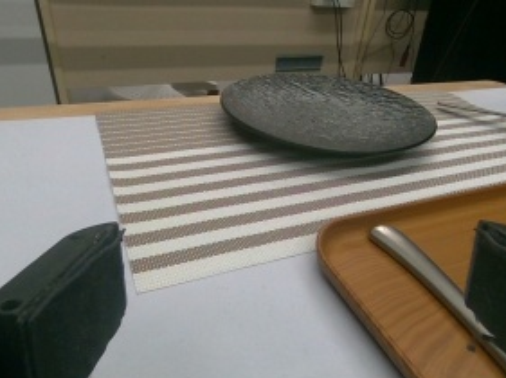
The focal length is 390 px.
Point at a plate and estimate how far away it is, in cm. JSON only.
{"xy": [323, 112], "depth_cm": 40.7}
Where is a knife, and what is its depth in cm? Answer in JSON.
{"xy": [388, 238], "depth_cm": 23.5}
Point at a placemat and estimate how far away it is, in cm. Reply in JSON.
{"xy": [227, 198], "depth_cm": 27.2}
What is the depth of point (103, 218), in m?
0.24
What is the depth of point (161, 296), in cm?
19.6
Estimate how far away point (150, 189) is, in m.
0.27
